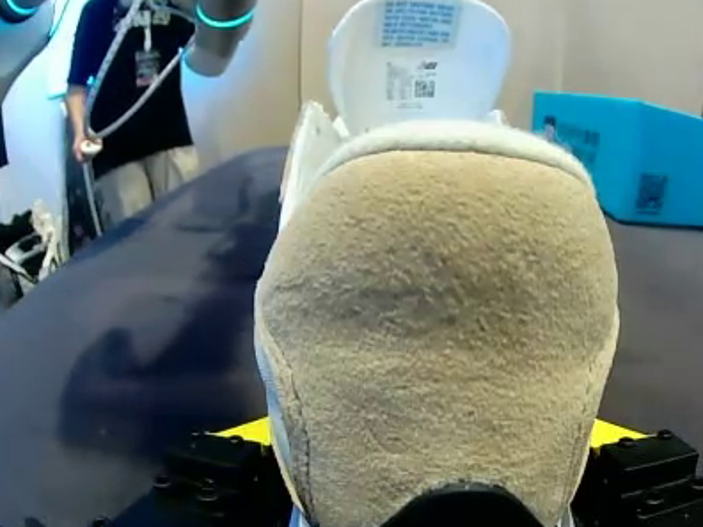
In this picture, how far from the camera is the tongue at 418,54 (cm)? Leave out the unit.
14.1
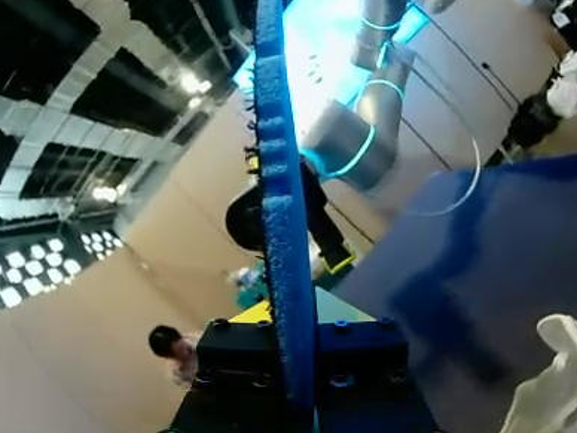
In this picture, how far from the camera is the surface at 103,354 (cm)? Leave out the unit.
182.0
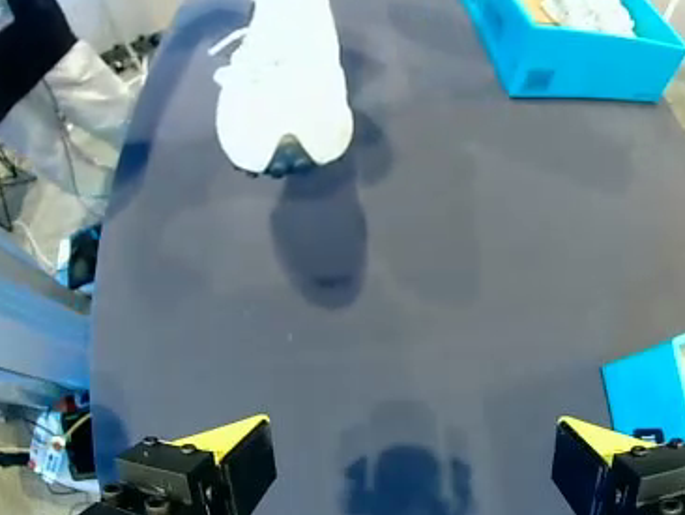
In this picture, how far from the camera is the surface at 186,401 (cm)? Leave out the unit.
41.7
